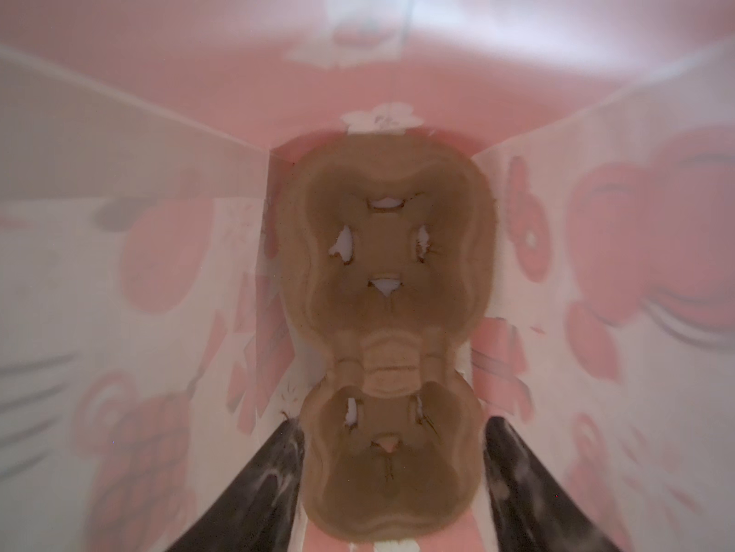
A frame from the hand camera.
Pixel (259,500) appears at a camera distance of 7.1 cm.
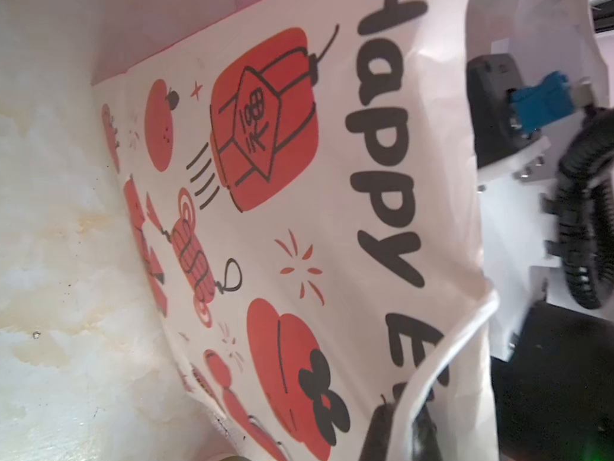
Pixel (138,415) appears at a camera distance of 30.8 cm.
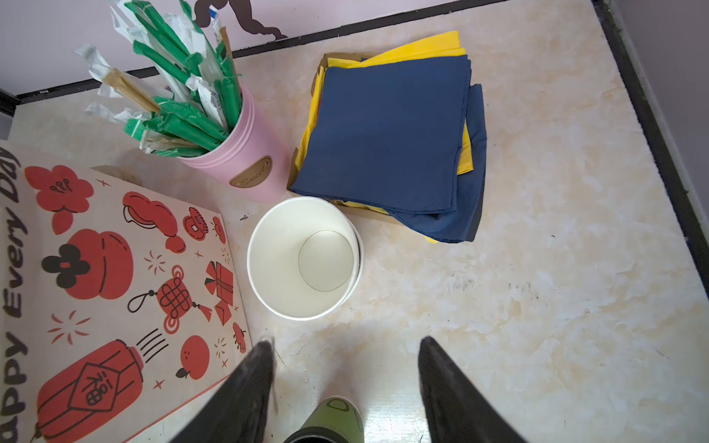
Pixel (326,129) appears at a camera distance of 35.7 cm.
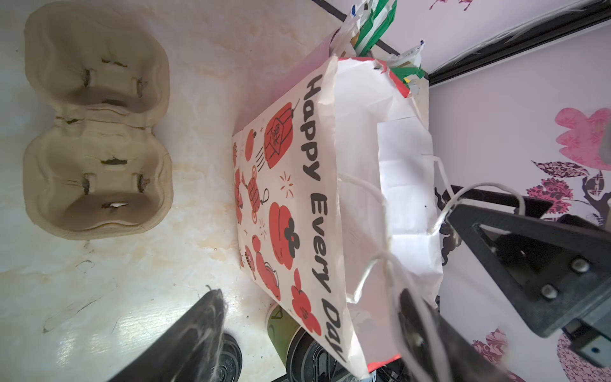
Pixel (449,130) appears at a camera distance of 75.1 cm.
